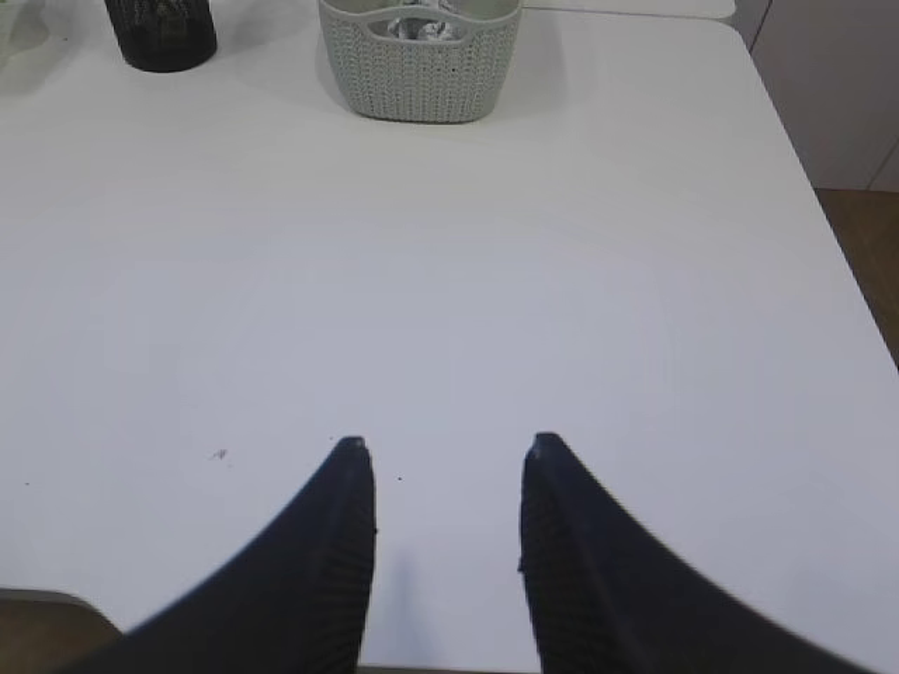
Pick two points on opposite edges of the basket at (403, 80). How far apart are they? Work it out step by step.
Physical size ~ 13.4 cm
Edge pixels: (330, 61), (509, 61)
Size in the image = 509 - 330 = 179 px
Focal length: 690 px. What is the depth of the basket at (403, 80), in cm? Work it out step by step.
Distance from the camera = focal length * physical size / size in the image = 690 * 13.4 / 179 = 51.7 cm
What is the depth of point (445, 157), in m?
0.524
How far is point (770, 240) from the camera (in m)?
0.479
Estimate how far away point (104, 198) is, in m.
0.479
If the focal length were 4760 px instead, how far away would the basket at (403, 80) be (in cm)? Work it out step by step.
Distance from the camera = focal length * physical size / size in the image = 4760 * 13.4 / 179 = 356.3 cm
